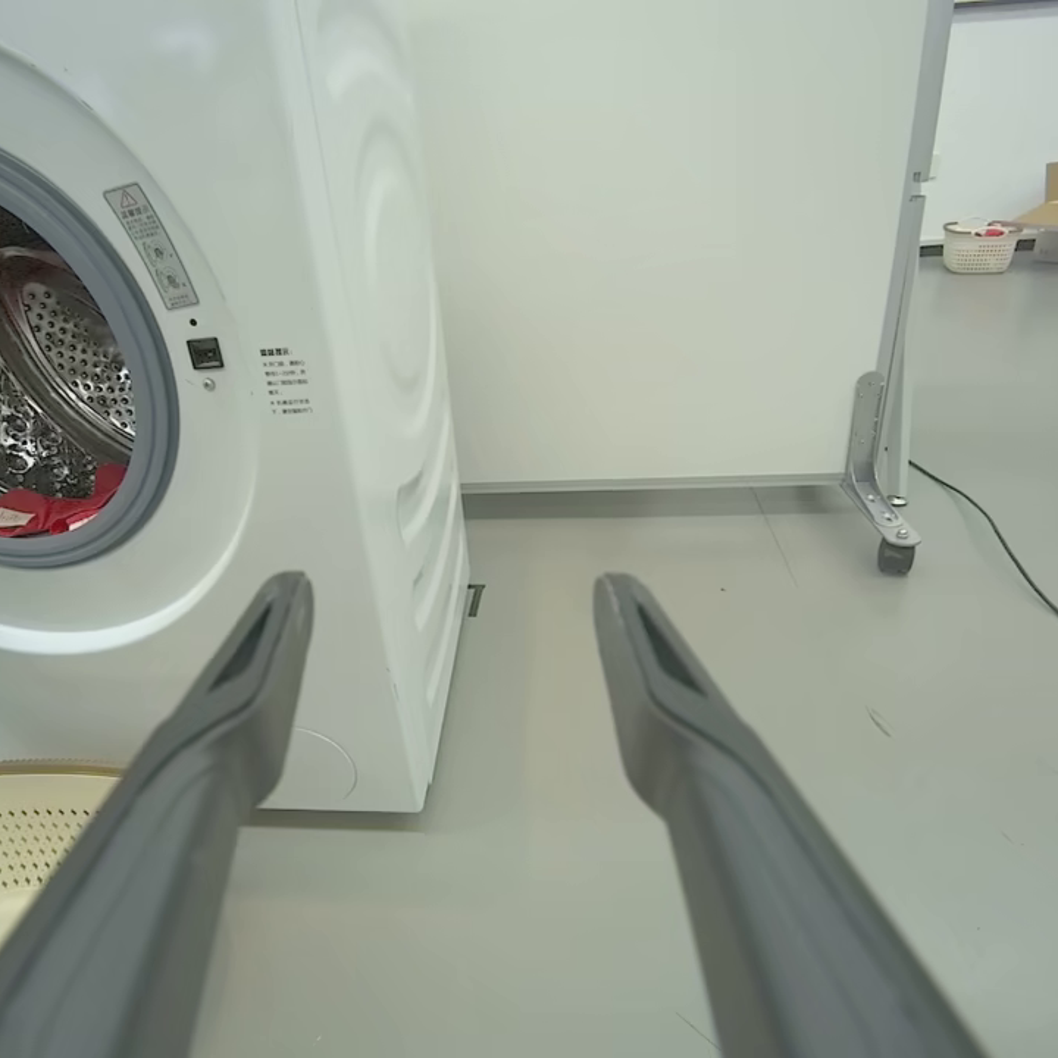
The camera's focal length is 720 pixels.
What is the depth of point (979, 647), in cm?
76.8
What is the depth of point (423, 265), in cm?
73.3
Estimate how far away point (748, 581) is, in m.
0.937
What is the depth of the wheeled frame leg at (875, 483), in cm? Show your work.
Real span ≈ 24.3 cm
Edge pixels: (855, 388), (894, 574)
Apparent span = √((894 - 855)² + (574 - 388)²) = 190 px
Distance from the camera = focal length · real span / apparent span = 720 · 24.3 / 190 = 92.1 cm
